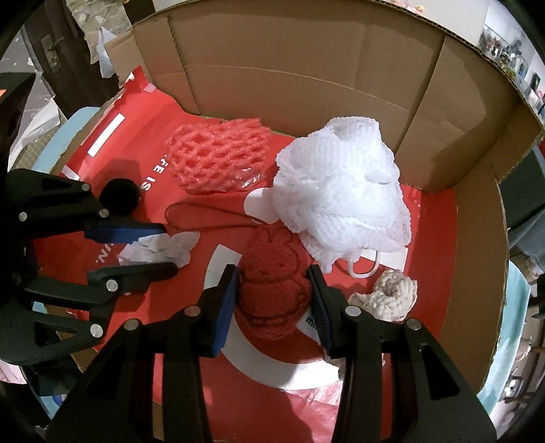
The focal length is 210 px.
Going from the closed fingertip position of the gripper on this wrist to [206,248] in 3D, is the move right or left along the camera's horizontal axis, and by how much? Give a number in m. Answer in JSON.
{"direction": "left", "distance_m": 0.048}

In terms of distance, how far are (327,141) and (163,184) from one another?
0.493 ft

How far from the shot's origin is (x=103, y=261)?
0.480ft

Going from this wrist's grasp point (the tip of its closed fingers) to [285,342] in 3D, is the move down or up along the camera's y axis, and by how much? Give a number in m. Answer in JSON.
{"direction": "down", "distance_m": 0.045}

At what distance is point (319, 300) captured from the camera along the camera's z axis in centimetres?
8.7

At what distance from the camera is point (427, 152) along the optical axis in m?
0.124

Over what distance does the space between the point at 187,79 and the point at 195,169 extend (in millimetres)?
128

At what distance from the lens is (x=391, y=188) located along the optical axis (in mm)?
103

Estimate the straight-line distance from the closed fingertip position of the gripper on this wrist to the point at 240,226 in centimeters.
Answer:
4.6

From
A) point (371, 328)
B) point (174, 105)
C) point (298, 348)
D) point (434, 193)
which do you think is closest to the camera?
point (371, 328)

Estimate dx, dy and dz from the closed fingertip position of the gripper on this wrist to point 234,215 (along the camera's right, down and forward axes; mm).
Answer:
(-29, -38, 29)

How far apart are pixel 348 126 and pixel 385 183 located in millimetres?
38

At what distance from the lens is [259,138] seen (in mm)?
136

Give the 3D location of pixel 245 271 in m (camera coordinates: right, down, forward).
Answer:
(-0.014, 0.030, 0.113)

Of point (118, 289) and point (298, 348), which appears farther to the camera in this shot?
point (298, 348)

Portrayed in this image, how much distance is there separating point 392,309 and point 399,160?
118 millimetres

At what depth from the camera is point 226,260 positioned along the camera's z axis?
5.62 inches

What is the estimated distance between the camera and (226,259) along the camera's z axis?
0.143 metres

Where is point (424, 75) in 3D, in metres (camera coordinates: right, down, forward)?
(0.095, -0.087, 0.080)

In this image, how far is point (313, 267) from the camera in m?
0.111

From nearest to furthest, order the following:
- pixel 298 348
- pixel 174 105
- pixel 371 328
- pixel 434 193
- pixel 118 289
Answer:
pixel 371 328 → pixel 118 289 → pixel 298 348 → pixel 434 193 → pixel 174 105

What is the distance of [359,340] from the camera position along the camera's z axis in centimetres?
5.9

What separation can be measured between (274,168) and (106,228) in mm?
134

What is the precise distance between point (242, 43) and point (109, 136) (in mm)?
173

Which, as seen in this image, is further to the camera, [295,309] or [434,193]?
[434,193]

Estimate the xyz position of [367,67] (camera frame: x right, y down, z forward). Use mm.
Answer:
(62, -96, 100)

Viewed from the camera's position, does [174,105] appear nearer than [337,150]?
No
